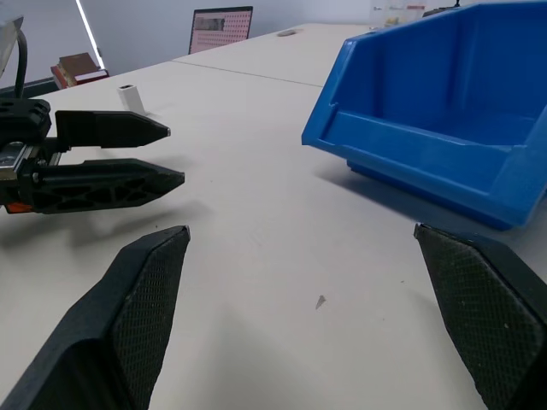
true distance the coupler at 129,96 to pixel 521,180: 370 mm
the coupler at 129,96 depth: 373 mm
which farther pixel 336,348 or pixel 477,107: pixel 477,107
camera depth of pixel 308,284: 152 mm
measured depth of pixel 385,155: 167 mm
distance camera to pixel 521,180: 127 mm
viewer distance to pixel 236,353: 126 mm
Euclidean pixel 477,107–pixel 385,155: 154 mm
